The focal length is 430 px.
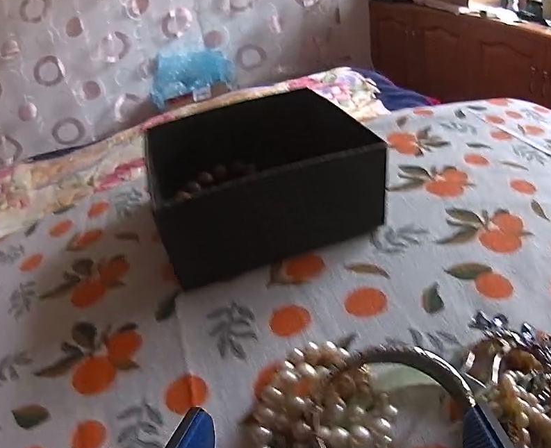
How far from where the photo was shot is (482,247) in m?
0.23

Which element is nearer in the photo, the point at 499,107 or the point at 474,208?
the point at 474,208

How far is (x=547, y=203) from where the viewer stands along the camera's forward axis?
260mm

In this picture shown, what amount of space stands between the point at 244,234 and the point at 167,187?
117 mm

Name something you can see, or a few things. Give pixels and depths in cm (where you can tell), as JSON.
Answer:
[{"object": "wooden cabinet", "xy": [549, 67], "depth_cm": 117.6}, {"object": "brown bead bracelet", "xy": [209, 178]}, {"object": "pale green bangle", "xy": [414, 379]}, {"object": "black box", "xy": [268, 188], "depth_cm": 21.4}, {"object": "floral quilt", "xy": [63, 178], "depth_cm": 116.8}, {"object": "pearl bracelet", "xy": [324, 431]}]

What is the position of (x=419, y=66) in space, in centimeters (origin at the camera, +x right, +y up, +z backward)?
(65.1, 78.0, -187.6)

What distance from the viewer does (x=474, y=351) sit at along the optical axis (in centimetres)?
16.0

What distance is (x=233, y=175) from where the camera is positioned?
0.32m

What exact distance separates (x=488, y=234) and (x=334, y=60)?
2097mm

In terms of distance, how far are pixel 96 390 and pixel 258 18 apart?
6.754ft

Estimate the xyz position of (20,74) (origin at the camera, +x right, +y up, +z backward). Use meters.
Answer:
(-1.188, 0.736, -1.643)

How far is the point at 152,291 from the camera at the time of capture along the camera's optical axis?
0.785 feet

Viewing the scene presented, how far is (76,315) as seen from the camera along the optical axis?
0.764 ft

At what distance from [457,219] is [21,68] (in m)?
2.04

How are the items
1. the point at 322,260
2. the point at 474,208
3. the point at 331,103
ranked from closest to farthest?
the point at 322,260 < the point at 474,208 < the point at 331,103

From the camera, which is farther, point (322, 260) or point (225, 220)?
point (322, 260)

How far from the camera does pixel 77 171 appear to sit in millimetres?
1181

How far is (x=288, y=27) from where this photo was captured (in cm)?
198.0
